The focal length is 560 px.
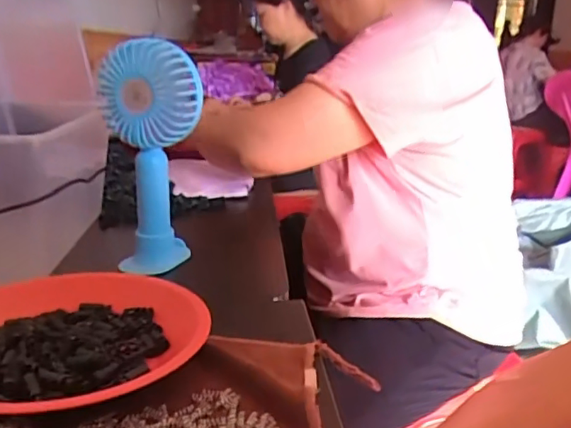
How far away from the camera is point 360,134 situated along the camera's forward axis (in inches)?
34.24

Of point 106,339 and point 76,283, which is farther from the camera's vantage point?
point 76,283

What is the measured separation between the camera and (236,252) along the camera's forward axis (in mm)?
723

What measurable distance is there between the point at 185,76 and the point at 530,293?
1.13m

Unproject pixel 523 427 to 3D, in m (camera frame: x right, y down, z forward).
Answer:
(0.093, 0.084, 0.221)

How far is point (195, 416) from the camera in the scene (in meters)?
0.33

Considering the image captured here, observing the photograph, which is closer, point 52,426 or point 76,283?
point 52,426

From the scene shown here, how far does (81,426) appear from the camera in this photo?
1.036 ft

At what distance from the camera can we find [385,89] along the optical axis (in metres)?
0.76

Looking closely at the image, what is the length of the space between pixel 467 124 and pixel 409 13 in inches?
10.36

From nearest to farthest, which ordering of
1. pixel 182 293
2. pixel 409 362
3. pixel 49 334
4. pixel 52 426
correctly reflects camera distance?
pixel 52 426
pixel 49 334
pixel 182 293
pixel 409 362

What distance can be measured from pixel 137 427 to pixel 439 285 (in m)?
0.57

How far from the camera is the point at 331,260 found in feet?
2.85

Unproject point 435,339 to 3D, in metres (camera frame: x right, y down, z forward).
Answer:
(0.209, 0.174, 0.785)

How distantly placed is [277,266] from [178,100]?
0.953ft

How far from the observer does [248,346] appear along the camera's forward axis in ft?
1.34

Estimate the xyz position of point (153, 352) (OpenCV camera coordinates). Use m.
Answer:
(-0.091, 0.096, 0.390)

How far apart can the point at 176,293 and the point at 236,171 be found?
48.2 centimetres

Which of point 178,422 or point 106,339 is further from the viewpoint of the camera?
point 106,339

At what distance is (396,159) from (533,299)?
79.6 centimetres

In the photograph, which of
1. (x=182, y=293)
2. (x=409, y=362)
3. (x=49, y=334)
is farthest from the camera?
(x=409, y=362)

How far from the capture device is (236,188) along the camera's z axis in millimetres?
856

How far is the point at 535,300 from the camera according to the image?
54.75 inches
